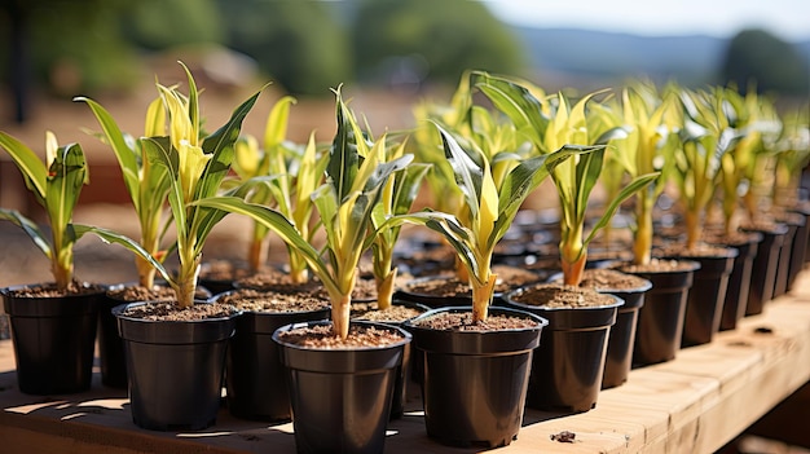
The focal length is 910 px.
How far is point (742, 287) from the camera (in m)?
2.85
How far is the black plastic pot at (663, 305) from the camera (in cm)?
231.2
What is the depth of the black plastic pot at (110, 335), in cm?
203.7
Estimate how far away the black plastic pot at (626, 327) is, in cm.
204.7
